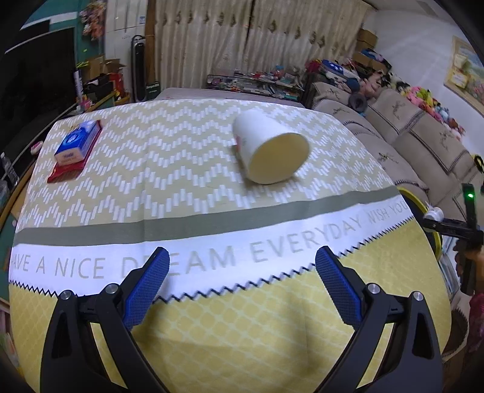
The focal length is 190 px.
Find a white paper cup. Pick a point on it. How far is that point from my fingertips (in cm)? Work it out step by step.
Where the fingertips would meet: pixel (240, 248), depth ≈ 13.1 cm
White paper cup: pixel (271, 151), depth ≈ 17.4 cm
Forward = object depth − fingertip depth = 17.4 − 13.1 = 4.3 cm
Right of the fingertips ≈ 2.9 cm
Down from the fingertips ≈ -8.1 cm
Straight-line distance = √(forward² + right² + down²) = √(4.3² + 2.9² + (-8.1)²) = 9.6 cm
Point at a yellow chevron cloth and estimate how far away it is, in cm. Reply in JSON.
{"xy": [151, 169], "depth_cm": 19.2}
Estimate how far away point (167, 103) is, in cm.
26.8
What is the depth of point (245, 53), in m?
2.006
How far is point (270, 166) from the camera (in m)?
0.187
